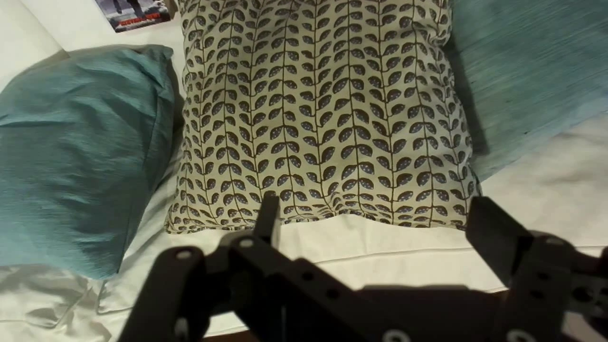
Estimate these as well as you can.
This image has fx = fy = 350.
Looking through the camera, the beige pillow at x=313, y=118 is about 42.5 centimetres away.
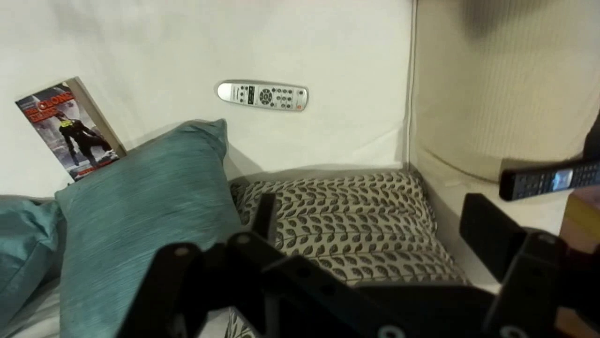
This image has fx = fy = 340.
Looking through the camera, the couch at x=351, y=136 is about 71.3 centimetres away.
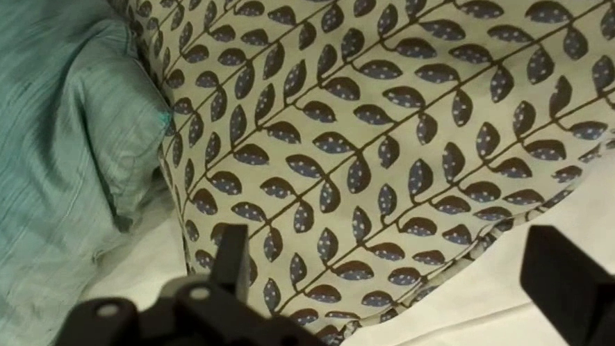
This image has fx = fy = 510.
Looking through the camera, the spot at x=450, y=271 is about 29.3 centimetres away.
